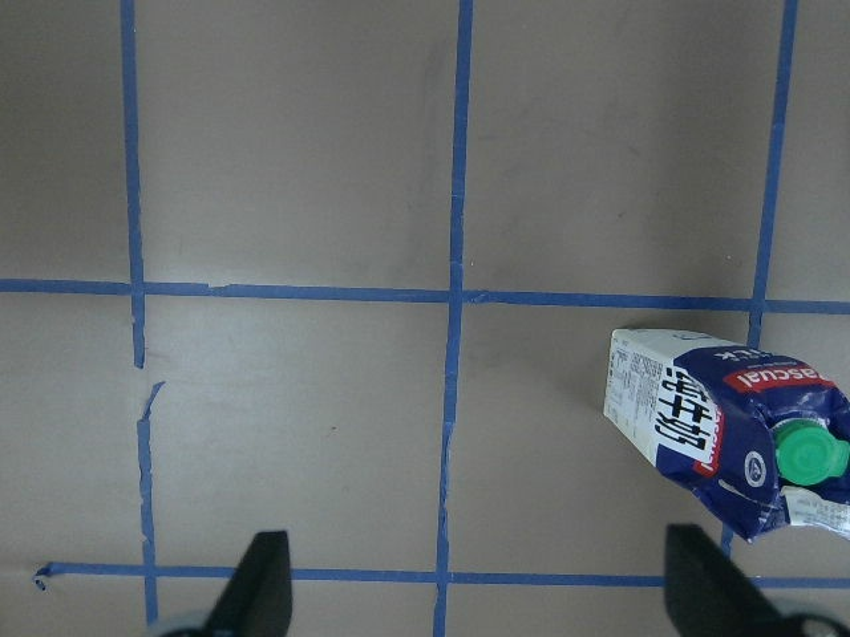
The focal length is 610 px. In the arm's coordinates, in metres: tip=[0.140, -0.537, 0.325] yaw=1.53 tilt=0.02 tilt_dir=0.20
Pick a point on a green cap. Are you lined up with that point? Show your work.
Green cap: pixel (813, 457)
Spot straight below the gripper: (442, 346)
Error right in the image ~ 0.178 m
Error up in the image ~ -0.029 m
Image right, in the arm's axes = (cos(yaw), sin(yaw)) = (cos(1.53), sin(1.53)) = (0.041, 0.999)
Image up, in the arm's axes = (-sin(yaw), cos(yaw)) = (-0.999, 0.041)
Move = error right * image right + error up * image up = 0.178 * (0.041, 0.999) + (-0.029) * (-0.999, 0.041) = (0.036, 0.177) m
Goal = tip + move = (0.140, -0.537) + (0.036, 0.177) = (0.176, -0.360) m
Length of the move = sqrt(0.036**2 + 0.177**2) = 0.181 m
Lined up (within 0.02 m)? 0.181 >= 0.02, so no
